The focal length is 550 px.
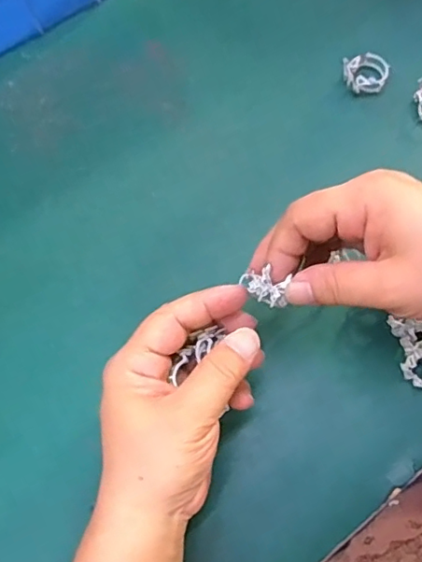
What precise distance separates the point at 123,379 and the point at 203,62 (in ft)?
0.849

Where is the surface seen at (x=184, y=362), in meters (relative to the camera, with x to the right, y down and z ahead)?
(-0.014, 0.044, 0.287)

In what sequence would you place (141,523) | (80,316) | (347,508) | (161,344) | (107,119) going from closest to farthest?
1. (141,523)
2. (161,344)
3. (347,508)
4. (80,316)
5. (107,119)

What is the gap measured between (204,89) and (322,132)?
0.298 feet

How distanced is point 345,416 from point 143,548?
144 mm

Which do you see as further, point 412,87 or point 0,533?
point 412,87

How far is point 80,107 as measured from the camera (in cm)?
41.9

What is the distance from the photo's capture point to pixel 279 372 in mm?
339

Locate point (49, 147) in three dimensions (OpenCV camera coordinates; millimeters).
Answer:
(-110, -90, 412)

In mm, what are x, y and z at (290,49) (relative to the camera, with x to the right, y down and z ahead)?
(59, -163, 413)

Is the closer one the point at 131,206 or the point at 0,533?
the point at 0,533

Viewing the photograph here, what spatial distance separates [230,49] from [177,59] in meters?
0.038

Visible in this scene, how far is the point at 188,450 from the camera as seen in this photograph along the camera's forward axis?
0.242 m

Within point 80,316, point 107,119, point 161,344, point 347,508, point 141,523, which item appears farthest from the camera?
point 107,119

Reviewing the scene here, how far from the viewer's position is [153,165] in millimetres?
396

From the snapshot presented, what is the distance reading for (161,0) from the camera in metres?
0.441

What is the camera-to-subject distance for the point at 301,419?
0.325m

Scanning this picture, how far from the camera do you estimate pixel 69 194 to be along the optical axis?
39.8cm

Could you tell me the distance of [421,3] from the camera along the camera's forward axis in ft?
1.363

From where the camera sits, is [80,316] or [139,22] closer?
[80,316]

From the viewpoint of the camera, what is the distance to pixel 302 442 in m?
0.319

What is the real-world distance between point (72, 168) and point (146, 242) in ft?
0.256

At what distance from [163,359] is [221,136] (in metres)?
0.187
